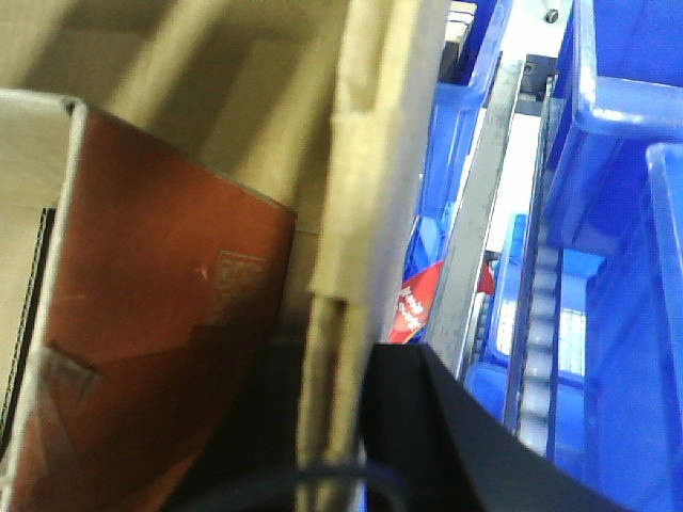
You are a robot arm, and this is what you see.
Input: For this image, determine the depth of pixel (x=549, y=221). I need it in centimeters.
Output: approximately 56.2 cm
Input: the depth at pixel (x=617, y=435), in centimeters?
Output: approximately 36.4 cm
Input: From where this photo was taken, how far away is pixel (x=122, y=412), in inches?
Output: approximately 4.6 in
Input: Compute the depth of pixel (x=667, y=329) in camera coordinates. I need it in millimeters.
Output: approximately 289 mm
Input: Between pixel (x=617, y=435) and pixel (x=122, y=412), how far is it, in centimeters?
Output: approximately 35.7 cm
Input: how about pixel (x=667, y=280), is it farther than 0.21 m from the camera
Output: yep
